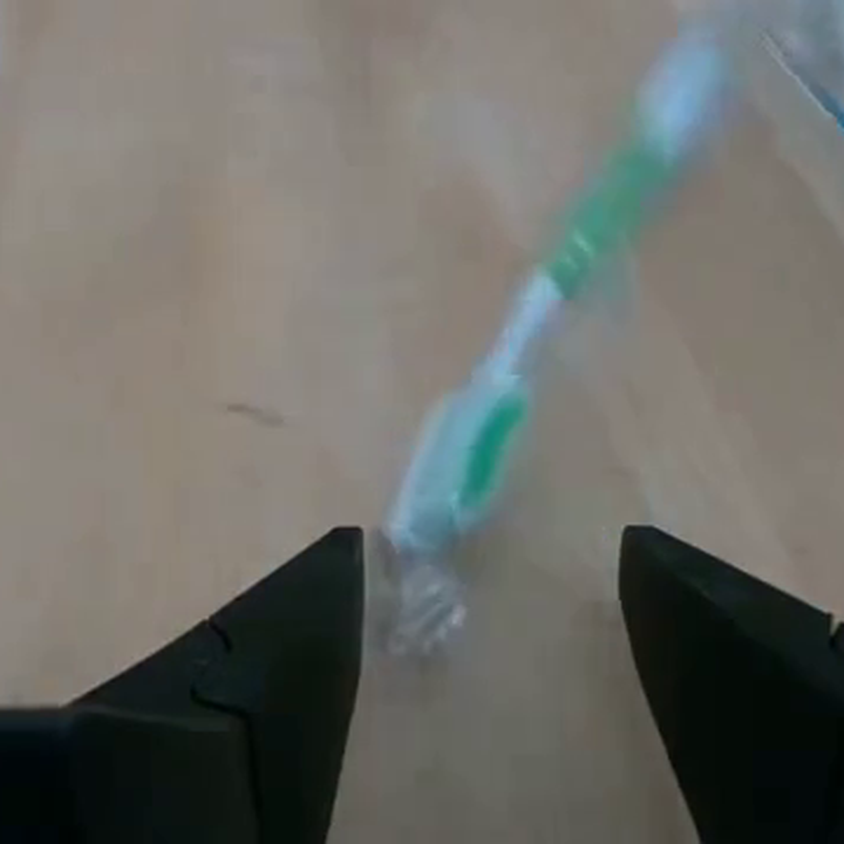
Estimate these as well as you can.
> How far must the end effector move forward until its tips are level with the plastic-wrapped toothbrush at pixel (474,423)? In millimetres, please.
36 millimetres or so.
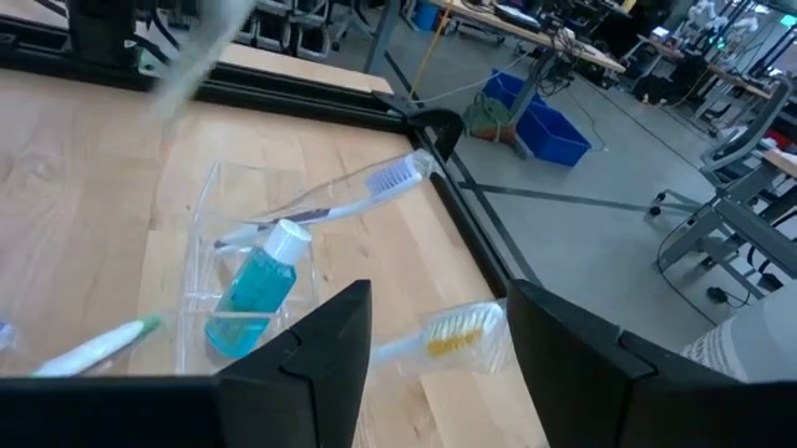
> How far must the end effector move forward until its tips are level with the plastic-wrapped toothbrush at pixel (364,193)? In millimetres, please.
120 millimetres or so.
